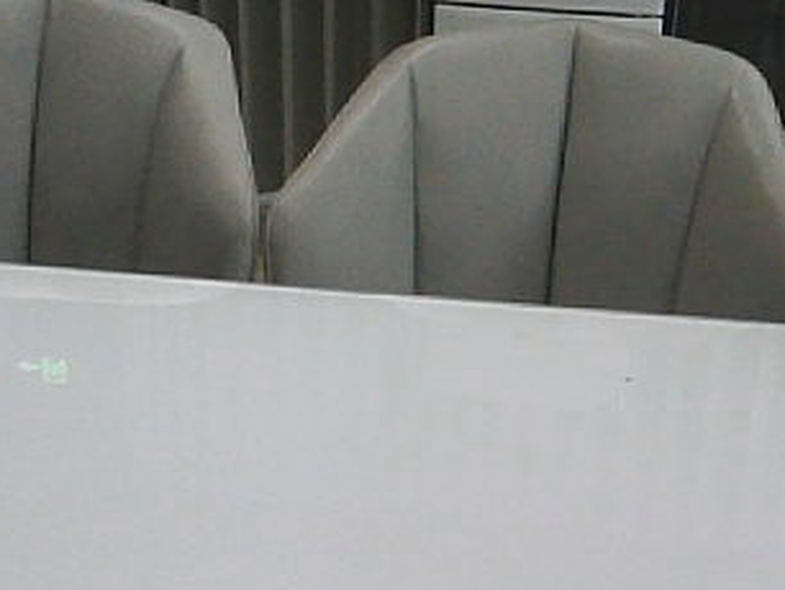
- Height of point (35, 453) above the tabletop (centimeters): 0.0
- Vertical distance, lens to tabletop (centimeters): 27.1
